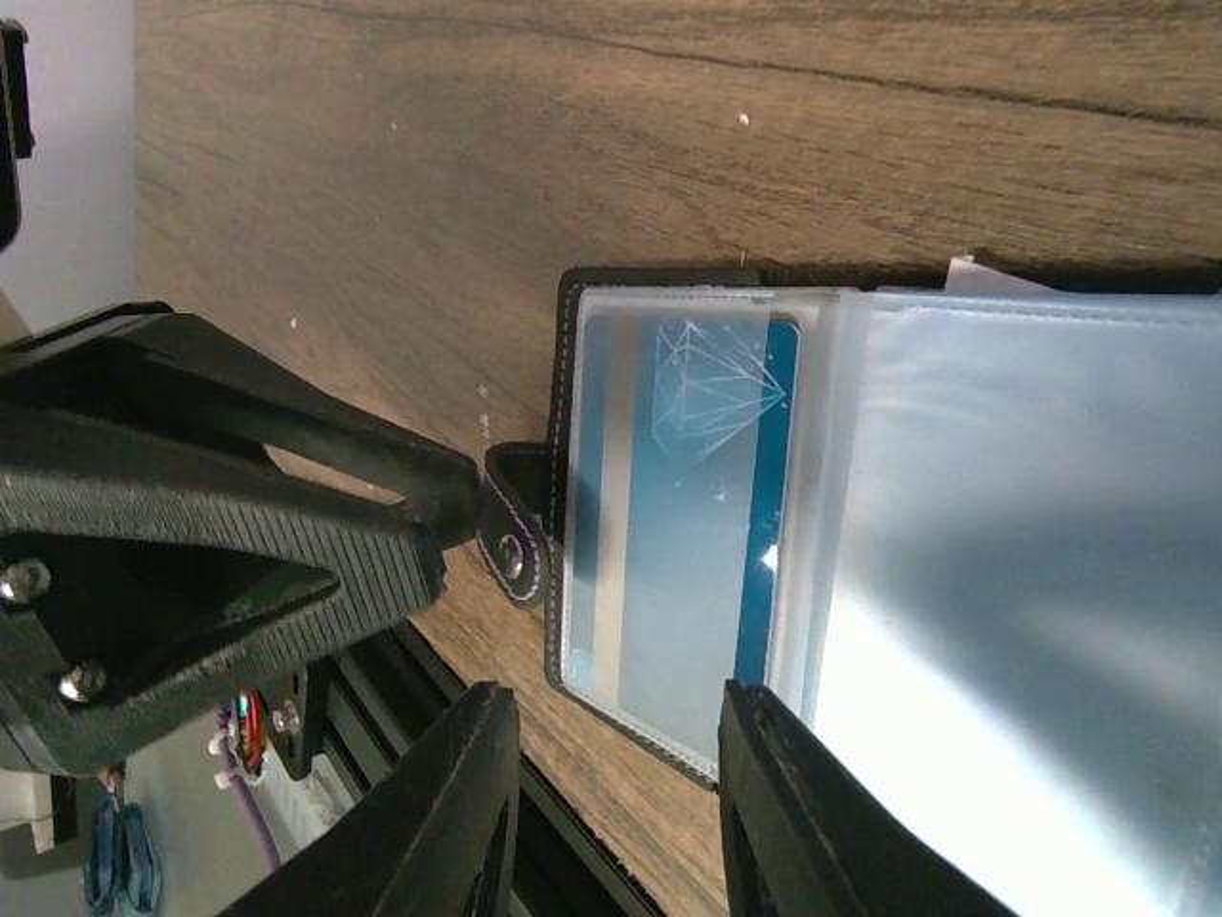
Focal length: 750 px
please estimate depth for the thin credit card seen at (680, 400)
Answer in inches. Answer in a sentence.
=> The camera sees the thin credit card seen at (680, 400) at a depth of 5.7 inches.
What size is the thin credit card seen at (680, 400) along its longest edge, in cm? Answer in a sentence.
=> The maximum extent of the thin credit card seen at (680, 400) is roughly 8.6 centimeters.
